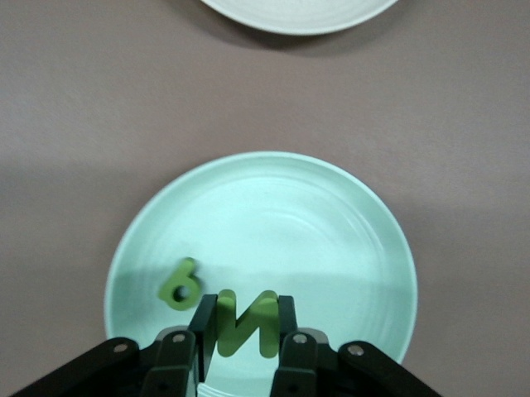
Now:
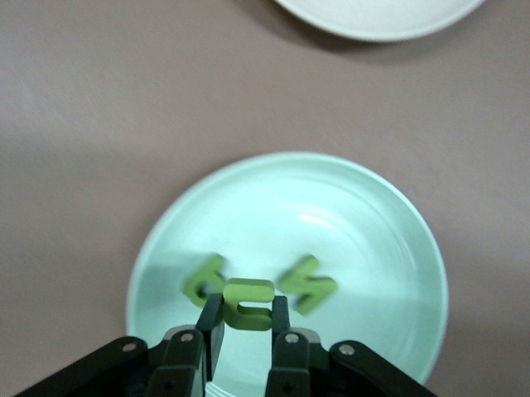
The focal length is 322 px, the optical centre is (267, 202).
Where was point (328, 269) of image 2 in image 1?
[299, 260]
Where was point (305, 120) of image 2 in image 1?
[261, 118]
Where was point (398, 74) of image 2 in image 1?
[348, 63]
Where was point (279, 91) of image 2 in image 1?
[232, 93]
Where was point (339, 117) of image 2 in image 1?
[293, 112]
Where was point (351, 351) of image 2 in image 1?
on the gripper
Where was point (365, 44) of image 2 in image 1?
[311, 38]
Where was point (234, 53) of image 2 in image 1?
[184, 62]
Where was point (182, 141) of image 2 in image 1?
[143, 152]
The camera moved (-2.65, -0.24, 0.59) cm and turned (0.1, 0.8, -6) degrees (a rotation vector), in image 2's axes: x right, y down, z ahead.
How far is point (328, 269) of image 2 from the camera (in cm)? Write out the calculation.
In image 1: (299, 260)
Lens distortion: small
With the camera's turn undone = (299, 260) rotated by (-0.1, -0.8, 6) degrees = (288, 263)
Disparity in x = 288 - 328 = -40 px
Pixels from centre = 288 - 267 = 21 px
Depth = (focal length * move right - pixels from centre * move ahead) / disparity = (322 * (-2.65) - 21 * 0.59) / (-40) = (-853.3 - 12.39) / (-40) = -865.69 / (-40) = 21.6 cm
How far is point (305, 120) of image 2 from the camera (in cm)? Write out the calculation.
In image 1: (261, 118)
Lens distortion: small
With the camera's turn undone = (261, 118) rotated by (-0.1, -0.8, 6) degrees = (265, 118)
Disparity in x = 265 - 305 = -40 px
Pixels from centre = 265 - 267 = -2 px
Depth = (focal length * move right - pixels from centre * move ahead) / disparity = (322 * (-2.65) - (-2) * 0.59) / (-40) = (-853.3 - (-1.18)) / (-40) = -852.12 / (-40) = 21.3 cm
